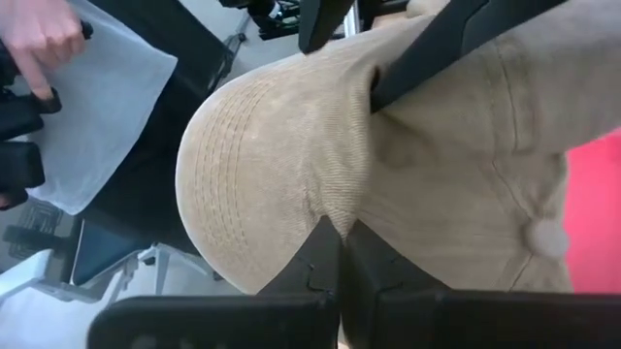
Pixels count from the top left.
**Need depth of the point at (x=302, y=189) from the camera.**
0.122 m

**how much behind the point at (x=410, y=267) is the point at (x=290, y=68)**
0.080 m

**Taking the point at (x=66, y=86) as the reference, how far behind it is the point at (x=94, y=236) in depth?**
0.898 m

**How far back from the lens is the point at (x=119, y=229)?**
0.708 m

